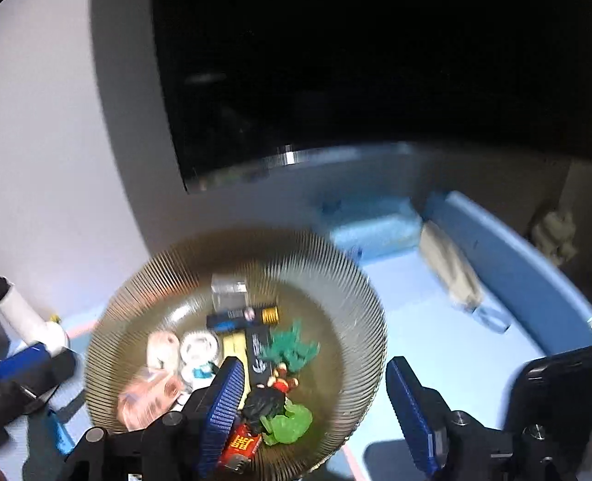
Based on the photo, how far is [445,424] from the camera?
6.1 centimetres

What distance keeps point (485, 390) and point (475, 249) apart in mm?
184

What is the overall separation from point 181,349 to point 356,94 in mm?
300

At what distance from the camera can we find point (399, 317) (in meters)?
0.292

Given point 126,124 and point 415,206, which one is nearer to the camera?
point 126,124

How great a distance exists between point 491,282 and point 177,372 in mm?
379

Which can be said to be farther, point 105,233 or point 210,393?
point 105,233

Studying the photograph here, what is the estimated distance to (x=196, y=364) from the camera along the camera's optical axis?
247 mm

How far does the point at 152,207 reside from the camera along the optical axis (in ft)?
1.092

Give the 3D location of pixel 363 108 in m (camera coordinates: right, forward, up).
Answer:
(0.060, 0.243, 0.126)

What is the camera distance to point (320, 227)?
1.239ft

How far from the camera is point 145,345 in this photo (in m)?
0.261

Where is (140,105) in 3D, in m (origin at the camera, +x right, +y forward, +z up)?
(-0.176, 0.264, 0.161)

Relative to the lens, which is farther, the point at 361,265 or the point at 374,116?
the point at 361,265

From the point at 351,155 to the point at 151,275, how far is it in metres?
0.249

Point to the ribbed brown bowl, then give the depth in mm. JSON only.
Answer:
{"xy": [356, 285], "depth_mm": 240}

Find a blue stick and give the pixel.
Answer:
(59, 432)

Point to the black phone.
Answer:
[558, 405]

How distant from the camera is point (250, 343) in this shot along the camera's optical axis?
264mm

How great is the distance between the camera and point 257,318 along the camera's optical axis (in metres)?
0.287
